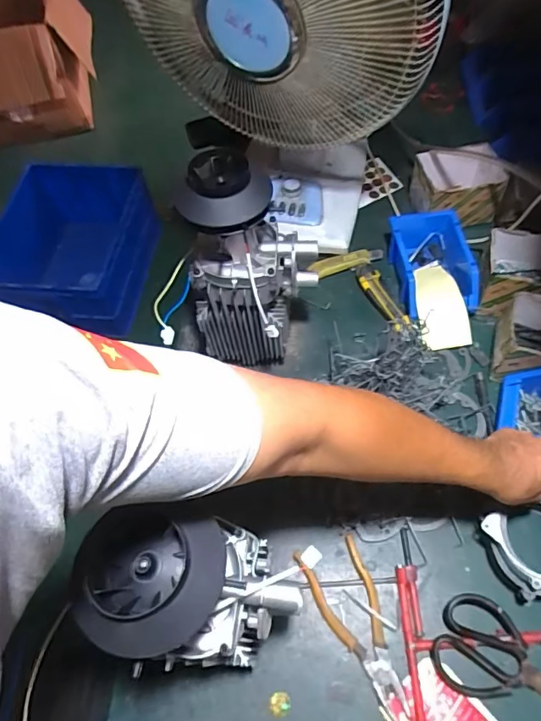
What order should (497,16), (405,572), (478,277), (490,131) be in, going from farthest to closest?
(497,16)
(490,131)
(478,277)
(405,572)

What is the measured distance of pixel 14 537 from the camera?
20.2cm

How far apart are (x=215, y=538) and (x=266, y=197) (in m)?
0.343

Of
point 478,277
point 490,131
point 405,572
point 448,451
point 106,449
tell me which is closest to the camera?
point 106,449

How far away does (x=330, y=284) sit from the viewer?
843 millimetres

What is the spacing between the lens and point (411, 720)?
1.733ft

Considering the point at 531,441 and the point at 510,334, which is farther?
the point at 510,334

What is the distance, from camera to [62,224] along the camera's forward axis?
5.609 ft

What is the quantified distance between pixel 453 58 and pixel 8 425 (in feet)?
4.108

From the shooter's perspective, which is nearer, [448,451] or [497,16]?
[448,451]

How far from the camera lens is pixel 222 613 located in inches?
16.29

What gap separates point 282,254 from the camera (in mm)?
606

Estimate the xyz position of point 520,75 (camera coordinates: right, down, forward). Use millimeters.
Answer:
(576, -655, 1065)

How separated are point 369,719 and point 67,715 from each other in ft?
1.687

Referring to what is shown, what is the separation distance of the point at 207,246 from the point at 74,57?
195.3cm

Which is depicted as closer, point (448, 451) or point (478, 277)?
point (448, 451)

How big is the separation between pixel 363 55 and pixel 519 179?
0.367 m

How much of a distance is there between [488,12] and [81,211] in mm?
1340

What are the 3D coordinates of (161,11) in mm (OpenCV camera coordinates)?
(-136, -442, 619)

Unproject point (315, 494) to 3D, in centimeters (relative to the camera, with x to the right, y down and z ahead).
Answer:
(6.4, 18.8, 66.6)

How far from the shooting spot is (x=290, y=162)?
89.6 centimetres

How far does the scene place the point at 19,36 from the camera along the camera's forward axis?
1941mm

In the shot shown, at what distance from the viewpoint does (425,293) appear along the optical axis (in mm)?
800
